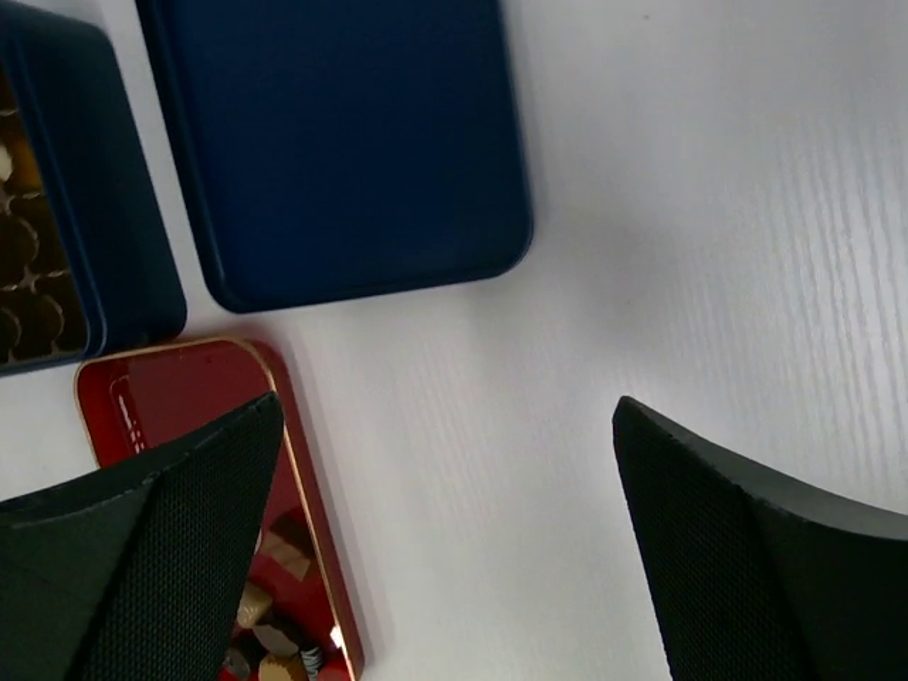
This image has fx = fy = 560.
Euclidean distance to the red tray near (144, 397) from fingertips	29 centimetres.
the dark blue lid near (345, 135) sideways correction	Left: 5 centimetres.
forward reach from the jaw tips to the dark blue lid near (345, 135)	16 centimetres.
